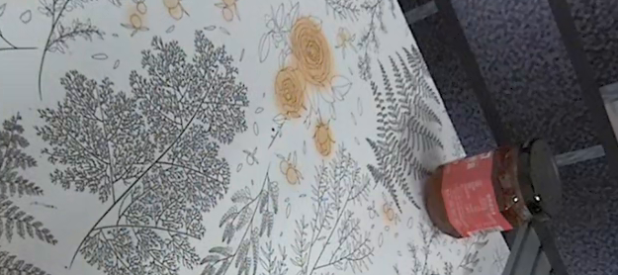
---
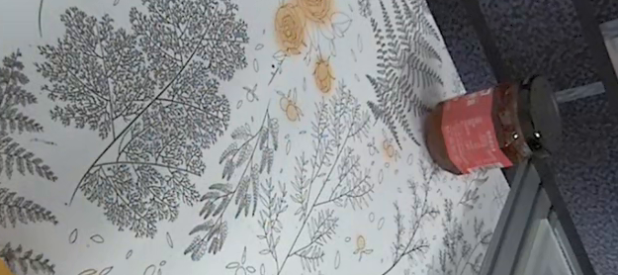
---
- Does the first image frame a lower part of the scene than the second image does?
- No.
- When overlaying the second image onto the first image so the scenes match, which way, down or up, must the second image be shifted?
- Down.
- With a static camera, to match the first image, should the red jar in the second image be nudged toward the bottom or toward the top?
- Toward the bottom.
